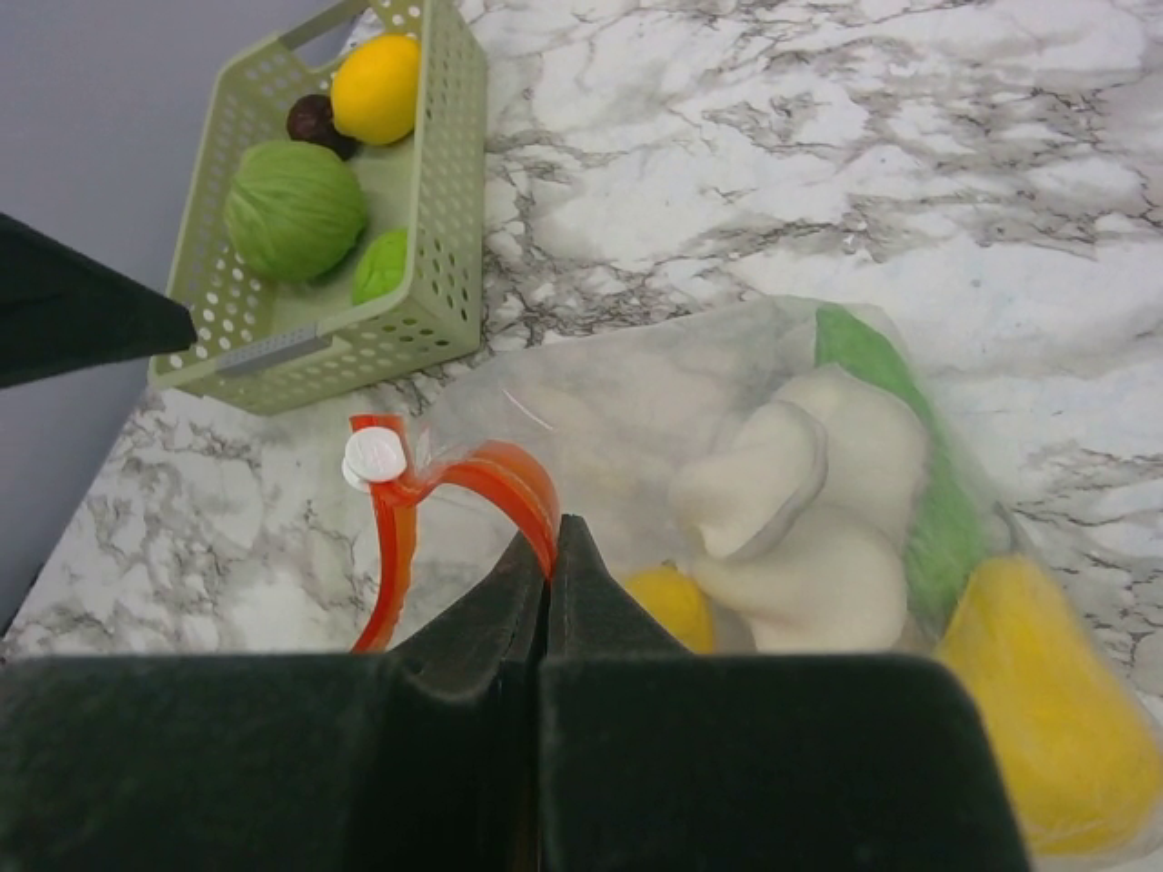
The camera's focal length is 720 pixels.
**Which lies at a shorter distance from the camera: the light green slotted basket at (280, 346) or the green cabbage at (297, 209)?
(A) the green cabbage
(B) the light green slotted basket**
B

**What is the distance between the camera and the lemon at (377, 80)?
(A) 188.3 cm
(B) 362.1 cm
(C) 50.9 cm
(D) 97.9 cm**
C

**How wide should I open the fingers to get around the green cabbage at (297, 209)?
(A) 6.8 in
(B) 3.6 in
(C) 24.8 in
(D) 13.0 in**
B

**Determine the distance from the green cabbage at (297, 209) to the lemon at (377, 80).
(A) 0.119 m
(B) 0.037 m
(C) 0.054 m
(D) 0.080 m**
A

